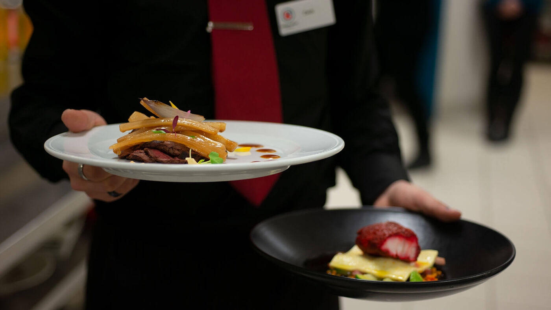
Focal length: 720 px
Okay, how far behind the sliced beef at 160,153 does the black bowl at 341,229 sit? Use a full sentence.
Seen from the camera, the black bowl at 341,229 lies further off than the sliced beef at 160,153 by about 17.6cm.
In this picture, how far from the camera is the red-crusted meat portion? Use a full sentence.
The distance between the lens and the red-crusted meat portion is 77.2cm.
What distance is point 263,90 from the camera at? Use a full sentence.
From the lens, point 263,90 is about 81.6cm away.
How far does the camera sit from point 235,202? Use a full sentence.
Measured from the camera, point 235,202 is 86.6cm away.
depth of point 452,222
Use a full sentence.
Point 452,222 is at a depth of 81.2cm.
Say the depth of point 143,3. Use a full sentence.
The camera's distance to point 143,3 comes out to 80.0cm.
